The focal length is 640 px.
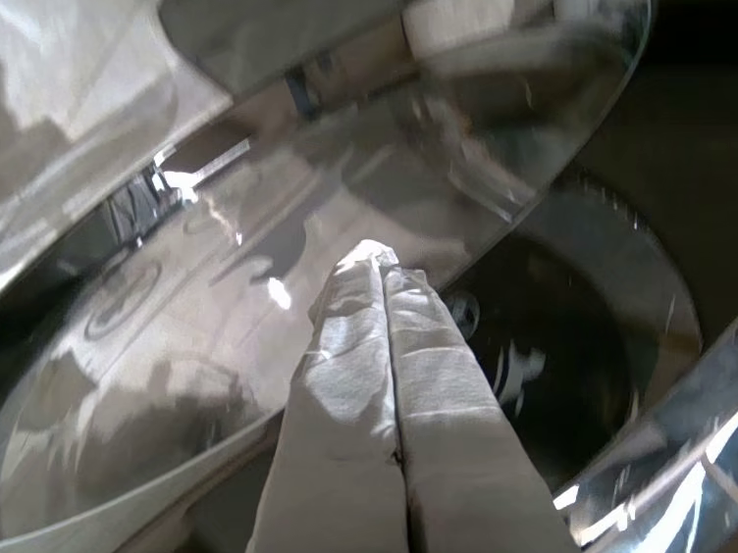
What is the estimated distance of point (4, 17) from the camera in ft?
2.557

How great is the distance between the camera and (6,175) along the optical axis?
2.618ft

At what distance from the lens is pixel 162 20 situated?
34.01 inches

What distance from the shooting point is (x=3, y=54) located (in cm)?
78.3

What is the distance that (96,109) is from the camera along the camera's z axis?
0.855m

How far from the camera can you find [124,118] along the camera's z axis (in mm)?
877

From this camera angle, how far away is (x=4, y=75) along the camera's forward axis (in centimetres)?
78.6

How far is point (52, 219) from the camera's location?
835mm

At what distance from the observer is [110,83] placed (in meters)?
0.862
